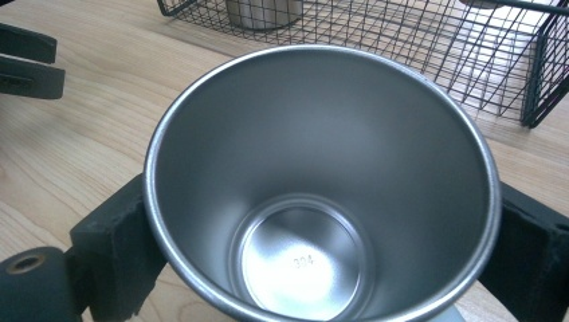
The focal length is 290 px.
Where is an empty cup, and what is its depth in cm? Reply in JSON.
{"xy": [322, 134], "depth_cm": 10.6}
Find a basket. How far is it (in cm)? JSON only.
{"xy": [415, 46], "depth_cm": 27.9}
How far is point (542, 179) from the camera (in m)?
0.184
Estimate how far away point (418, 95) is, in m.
0.085
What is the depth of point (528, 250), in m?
0.063
